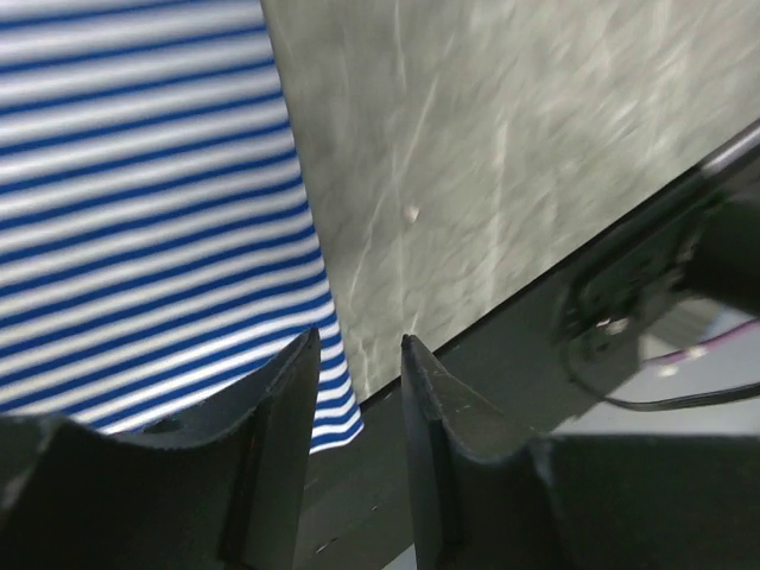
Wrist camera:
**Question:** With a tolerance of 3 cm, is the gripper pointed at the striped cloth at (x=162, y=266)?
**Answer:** nope

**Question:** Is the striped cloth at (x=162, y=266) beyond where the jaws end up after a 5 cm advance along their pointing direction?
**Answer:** nope

